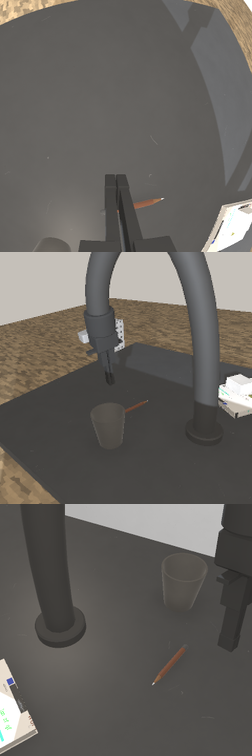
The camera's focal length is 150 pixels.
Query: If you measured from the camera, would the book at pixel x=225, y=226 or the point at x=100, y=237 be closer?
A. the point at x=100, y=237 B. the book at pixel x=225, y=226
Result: A.
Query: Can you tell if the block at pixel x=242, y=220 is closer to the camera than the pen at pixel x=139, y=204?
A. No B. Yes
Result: A.
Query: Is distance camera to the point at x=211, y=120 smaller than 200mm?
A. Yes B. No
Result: B.
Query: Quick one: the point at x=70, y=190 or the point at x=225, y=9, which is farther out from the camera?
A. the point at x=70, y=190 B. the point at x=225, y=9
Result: B.
